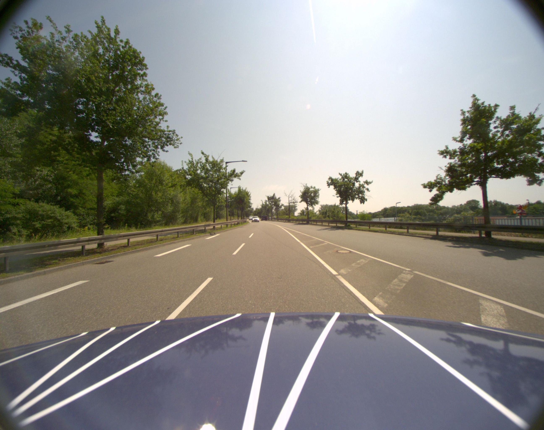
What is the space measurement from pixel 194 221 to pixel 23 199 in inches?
630

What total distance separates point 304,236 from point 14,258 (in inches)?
529

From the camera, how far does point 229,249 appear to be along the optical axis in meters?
9.69

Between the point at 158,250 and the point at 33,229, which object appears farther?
the point at 33,229

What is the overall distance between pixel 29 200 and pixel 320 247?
20677mm

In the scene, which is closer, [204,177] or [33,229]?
[33,229]

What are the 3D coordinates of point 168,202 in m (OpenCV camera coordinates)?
(-12.36, -1.68, 22.46)

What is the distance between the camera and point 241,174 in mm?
18628

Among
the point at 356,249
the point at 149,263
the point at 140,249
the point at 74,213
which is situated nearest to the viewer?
the point at 149,263

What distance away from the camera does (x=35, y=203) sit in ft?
43.7

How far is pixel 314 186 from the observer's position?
34.0m

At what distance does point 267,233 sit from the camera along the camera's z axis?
692 inches

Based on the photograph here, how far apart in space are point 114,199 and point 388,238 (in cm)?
2341

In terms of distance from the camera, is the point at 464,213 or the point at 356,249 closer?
the point at 356,249

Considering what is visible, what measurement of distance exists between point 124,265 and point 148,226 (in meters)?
15.6

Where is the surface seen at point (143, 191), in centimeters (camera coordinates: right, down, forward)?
(-1365, -268, 2018)

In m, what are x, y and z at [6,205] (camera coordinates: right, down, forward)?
(-15.07, -0.66, 10.81)

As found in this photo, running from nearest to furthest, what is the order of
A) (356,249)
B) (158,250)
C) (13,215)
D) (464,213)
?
(356,249) → (158,250) → (13,215) → (464,213)

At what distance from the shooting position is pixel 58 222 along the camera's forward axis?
12.4m

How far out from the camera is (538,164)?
26.0 ft

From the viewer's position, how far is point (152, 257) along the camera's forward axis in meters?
8.52

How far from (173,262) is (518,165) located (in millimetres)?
15582

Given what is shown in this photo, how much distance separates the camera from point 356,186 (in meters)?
21.5
